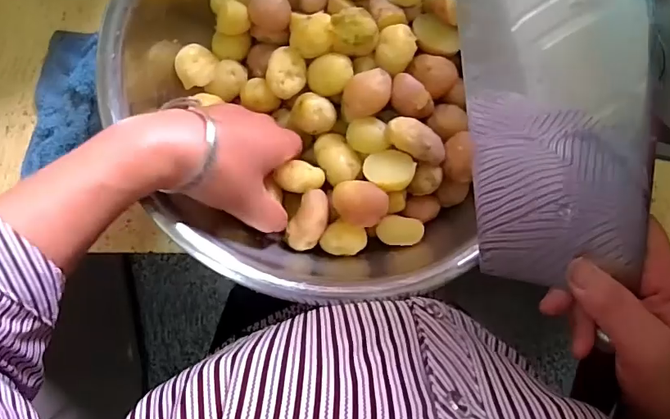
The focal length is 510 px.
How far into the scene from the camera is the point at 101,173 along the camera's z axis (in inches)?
10.36

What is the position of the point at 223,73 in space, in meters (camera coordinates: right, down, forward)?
(-0.090, -0.116, 0.408)

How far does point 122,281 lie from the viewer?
1086 mm

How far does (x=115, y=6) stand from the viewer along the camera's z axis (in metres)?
0.322

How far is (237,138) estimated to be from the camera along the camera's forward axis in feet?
1.019

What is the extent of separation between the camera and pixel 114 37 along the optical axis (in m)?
0.323

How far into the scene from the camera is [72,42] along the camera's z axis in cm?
42.6

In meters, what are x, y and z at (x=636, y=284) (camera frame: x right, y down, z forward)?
(0.170, 0.035, 0.243)

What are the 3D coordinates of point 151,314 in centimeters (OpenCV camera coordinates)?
(-45.3, 26.0, 117.7)

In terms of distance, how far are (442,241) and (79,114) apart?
1.086ft

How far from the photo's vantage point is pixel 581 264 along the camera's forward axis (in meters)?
0.255

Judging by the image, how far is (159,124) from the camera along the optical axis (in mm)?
285

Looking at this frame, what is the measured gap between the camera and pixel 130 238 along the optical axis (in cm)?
43.7

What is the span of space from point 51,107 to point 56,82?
2.4cm
